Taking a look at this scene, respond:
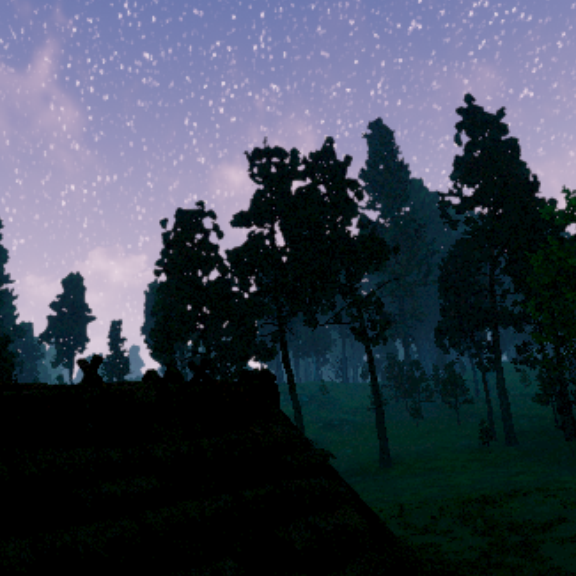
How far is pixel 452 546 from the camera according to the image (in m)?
24.8

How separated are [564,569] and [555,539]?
5347 millimetres

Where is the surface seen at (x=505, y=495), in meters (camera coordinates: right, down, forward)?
(13.59, 13.00, 34.15)

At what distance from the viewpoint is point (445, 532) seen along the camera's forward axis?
2795 centimetres

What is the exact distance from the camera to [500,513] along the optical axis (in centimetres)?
3060

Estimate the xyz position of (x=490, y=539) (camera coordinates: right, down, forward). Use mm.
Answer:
(9234, 11567, 25118)

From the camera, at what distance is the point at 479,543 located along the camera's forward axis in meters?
24.7

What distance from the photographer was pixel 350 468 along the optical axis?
61.4m

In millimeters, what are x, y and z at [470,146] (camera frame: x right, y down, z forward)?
(22954, -18004, 69447)

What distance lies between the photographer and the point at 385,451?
192 ft

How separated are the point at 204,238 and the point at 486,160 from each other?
115 ft

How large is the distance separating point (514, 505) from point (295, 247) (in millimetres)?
36352

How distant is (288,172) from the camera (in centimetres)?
6152

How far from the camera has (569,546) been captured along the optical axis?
21.4 m

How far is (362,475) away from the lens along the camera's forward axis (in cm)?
5662
